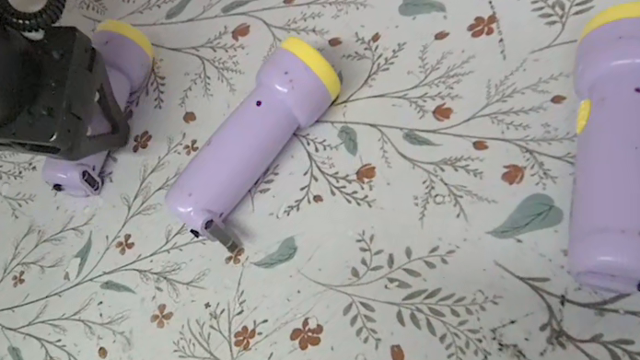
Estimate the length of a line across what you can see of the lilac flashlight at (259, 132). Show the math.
Real size ≈ 12.2 cm
Endpoints: (193, 234), (314, 48)
Size in pixels = √((314 − 193)² + (234 − 48)²) = 222 px
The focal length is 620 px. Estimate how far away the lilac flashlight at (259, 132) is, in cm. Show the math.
Distance = focal length × real size / size in pixels = 620 × 12.2 / 222 = 34.1 cm
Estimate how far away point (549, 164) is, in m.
0.31
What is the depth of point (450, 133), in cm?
34.2
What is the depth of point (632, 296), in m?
0.27
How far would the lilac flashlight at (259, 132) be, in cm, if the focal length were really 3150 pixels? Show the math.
Distance = focal length × real size / size in pixels = 3150 × 12.2 / 222 = 173.1 cm
